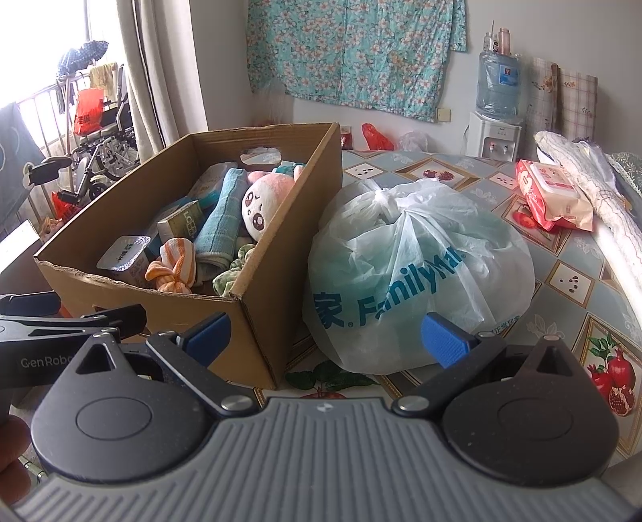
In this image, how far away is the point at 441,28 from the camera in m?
1.345

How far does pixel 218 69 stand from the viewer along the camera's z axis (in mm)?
1492

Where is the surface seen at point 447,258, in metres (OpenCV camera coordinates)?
(0.099, 0.015, 0.232)

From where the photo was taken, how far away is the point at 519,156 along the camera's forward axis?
1622 mm

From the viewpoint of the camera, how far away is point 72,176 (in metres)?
1.496

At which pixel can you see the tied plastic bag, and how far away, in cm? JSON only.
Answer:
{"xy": [421, 261], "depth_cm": 22.8}

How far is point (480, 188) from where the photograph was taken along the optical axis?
52.6cm

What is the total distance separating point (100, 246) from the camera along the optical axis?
343 millimetres

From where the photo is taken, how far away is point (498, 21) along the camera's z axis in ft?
3.903

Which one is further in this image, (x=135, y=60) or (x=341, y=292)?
(x=135, y=60)

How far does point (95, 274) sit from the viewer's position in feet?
1.077

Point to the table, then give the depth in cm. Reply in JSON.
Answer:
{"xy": [573, 281], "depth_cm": 29.7}

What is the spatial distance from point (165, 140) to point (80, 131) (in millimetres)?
817

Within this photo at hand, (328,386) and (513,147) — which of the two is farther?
(513,147)

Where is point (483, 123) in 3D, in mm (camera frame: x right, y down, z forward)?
(914, -672, 1487)

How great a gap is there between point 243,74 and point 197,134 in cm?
151.0

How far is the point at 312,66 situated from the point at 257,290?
1.883 metres

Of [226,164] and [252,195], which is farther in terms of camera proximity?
[226,164]

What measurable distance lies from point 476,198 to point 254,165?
411 millimetres
